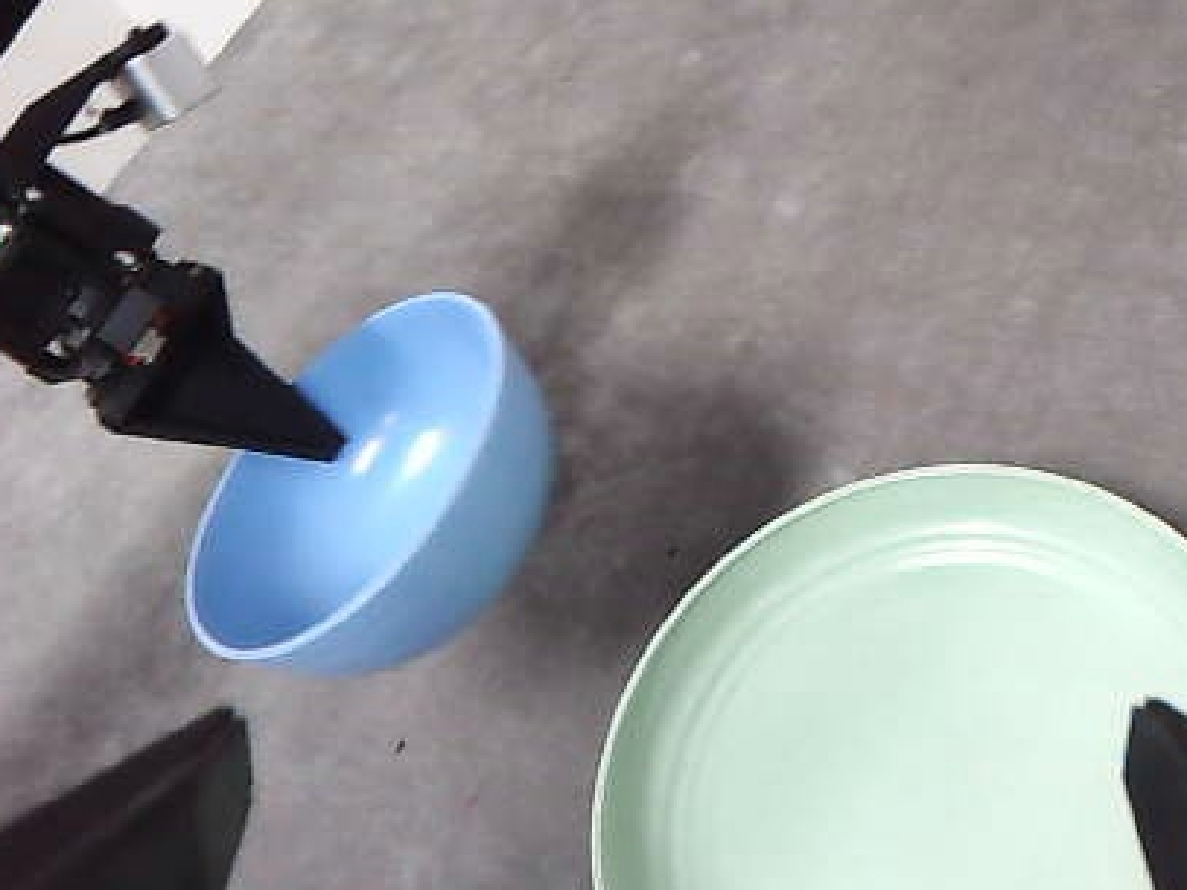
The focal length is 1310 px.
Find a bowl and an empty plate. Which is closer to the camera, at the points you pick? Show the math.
Bowl: pixel (377, 480), depth ≈ 48.8 cm
Empty plate: pixel (940, 803), depth ≈ 37.2 cm
Compare the depths: 37.2 < 48.8
Closer to the camera: empty plate
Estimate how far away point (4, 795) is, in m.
0.554
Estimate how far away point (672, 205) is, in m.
0.590
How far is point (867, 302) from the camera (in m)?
0.504
